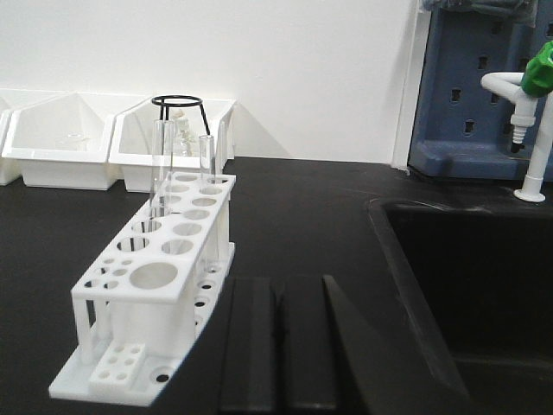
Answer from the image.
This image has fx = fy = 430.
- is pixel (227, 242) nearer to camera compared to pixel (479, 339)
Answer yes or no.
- yes
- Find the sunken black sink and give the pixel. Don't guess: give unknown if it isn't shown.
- (467, 285)
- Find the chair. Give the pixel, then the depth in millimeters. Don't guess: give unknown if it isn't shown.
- unknown
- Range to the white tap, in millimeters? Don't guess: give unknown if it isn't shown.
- 495 millimeters
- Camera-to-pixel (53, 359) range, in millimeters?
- 343 millimeters
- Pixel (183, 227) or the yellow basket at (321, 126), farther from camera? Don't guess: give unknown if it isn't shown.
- unknown
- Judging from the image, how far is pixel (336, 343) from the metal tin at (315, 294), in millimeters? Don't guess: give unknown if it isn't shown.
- unknown
